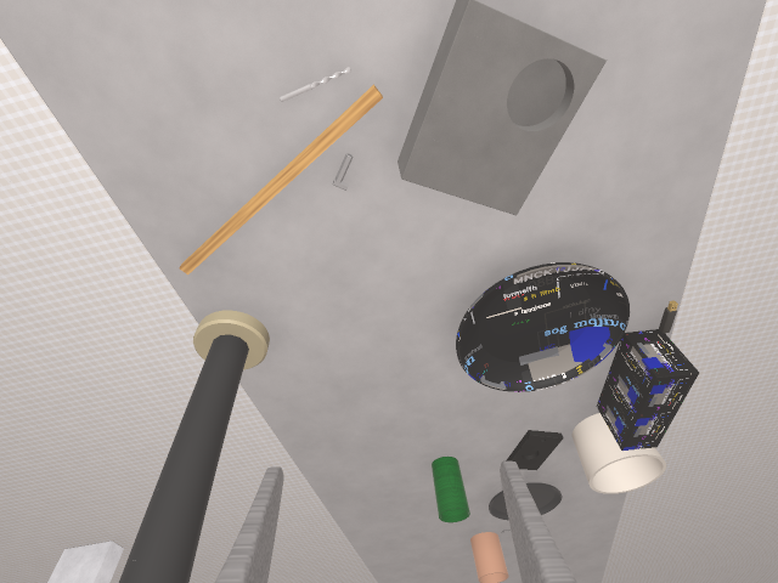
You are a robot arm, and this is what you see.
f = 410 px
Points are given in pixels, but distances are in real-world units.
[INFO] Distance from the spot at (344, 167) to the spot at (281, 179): 6.2 cm
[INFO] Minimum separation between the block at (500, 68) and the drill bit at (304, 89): 6.5 cm
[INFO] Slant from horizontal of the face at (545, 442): 2 degrees
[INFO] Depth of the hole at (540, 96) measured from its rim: 1.6 cm
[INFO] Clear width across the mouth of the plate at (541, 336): 21.5 cm
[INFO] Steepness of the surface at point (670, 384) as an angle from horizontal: 0 degrees
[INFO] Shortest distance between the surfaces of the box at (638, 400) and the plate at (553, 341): 2.6 cm
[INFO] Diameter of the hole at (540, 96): 5.4 cm
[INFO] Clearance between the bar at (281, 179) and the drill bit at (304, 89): 2.0 cm
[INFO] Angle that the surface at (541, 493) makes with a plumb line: 89 degrees
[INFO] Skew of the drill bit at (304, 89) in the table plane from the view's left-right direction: 20 degrees
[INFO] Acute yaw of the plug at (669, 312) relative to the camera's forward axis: 5 degrees
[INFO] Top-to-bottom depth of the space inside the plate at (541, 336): 2.6 cm
